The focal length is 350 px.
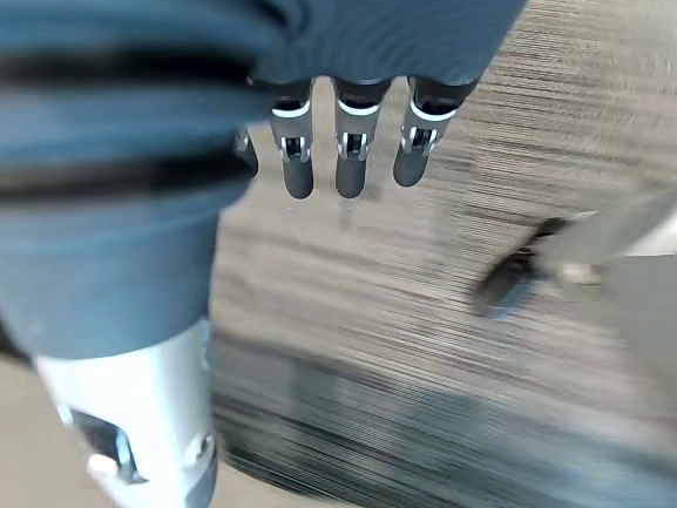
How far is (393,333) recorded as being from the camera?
0.595m

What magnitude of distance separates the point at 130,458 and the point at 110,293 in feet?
0.166

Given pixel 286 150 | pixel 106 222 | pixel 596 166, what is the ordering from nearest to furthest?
pixel 106 222 → pixel 286 150 → pixel 596 166

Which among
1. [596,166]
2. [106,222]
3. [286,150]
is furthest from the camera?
[596,166]

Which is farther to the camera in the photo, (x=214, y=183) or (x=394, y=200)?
(x=394, y=200)

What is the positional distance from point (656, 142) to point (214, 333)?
0.780 m

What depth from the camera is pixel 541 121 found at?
54.2 cm

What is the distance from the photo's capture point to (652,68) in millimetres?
513

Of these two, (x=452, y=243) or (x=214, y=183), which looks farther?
(x=452, y=243)

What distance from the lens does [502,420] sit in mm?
564

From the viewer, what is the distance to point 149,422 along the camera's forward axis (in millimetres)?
77

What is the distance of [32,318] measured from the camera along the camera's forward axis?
0.061m

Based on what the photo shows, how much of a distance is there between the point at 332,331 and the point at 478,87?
0.451 metres

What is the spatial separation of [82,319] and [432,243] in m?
0.554

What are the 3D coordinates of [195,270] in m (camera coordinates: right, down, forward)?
(-0.030, 0.004, 0.074)

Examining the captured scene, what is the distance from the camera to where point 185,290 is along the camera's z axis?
0.072m

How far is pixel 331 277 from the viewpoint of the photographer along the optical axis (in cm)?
62.4

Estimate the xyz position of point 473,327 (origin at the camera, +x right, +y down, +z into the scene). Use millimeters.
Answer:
(215, 119, 565)

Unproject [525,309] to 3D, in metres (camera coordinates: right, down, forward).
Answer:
(0.283, 0.085, 0.543)

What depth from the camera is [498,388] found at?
0.565 meters

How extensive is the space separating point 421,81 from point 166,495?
0.137 metres

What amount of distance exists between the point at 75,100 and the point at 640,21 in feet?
2.374

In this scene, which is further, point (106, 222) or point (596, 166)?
point (596, 166)
